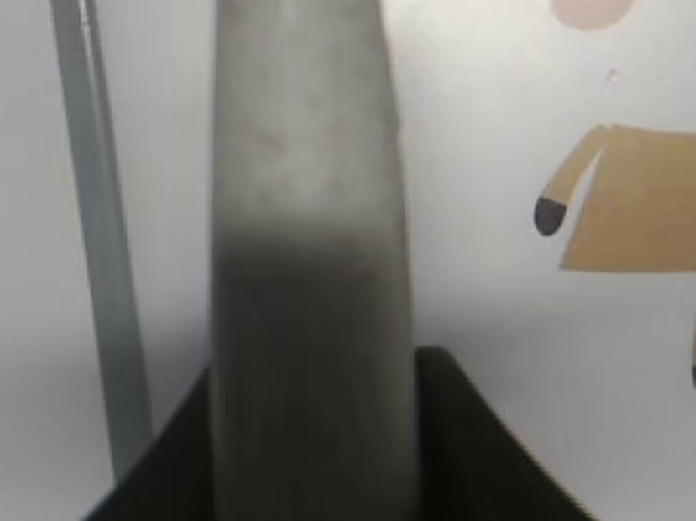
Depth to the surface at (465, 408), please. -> 0.106 m
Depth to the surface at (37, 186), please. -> 0.176 m
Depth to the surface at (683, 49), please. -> 0.157 m
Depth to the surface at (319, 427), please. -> 0.090 m
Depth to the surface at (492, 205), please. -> 0.163 m
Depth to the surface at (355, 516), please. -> 0.090 m
